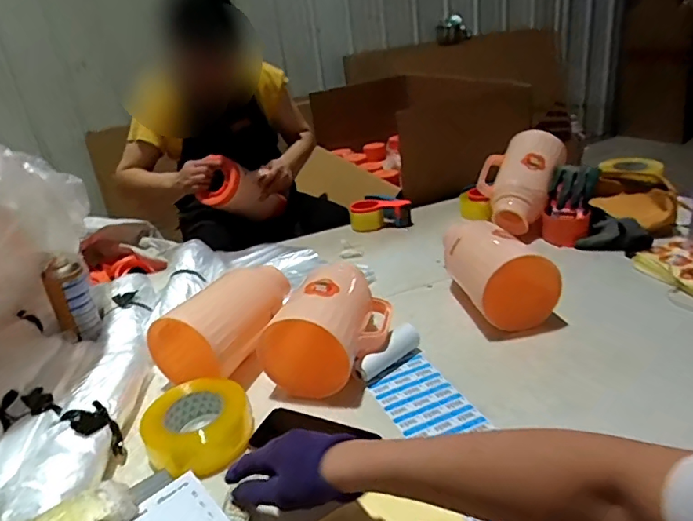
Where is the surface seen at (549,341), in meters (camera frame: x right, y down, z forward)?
(0.320, 0.128, 0.797)

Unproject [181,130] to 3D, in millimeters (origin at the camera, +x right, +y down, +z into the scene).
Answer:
(-468, -368, 1438)

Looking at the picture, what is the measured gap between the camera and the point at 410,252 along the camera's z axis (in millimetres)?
1174

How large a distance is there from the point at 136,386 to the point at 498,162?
2.989 ft

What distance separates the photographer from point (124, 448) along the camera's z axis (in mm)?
673

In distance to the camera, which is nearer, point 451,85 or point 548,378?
point 548,378

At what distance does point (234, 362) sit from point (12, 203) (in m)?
0.390

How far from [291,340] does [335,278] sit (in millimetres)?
141

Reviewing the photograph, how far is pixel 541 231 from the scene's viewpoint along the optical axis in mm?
1110

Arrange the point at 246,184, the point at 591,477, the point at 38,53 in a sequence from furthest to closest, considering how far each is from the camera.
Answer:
the point at 38,53 → the point at 246,184 → the point at 591,477

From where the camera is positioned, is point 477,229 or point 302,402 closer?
point 302,402

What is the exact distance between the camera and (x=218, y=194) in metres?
1.308

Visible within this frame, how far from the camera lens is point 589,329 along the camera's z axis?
0.815m

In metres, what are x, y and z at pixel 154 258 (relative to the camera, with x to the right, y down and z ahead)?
(-0.702, -0.007, 1.848)

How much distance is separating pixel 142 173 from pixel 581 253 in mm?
1121

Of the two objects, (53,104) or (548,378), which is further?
(53,104)

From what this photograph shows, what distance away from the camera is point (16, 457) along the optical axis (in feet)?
2.011

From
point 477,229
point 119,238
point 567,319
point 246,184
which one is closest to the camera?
point 567,319

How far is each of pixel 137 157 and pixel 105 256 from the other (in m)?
0.808

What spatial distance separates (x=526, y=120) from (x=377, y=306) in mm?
801

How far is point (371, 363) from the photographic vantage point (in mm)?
747

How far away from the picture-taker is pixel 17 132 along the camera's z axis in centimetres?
242.1

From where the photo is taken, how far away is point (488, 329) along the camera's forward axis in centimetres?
83.2
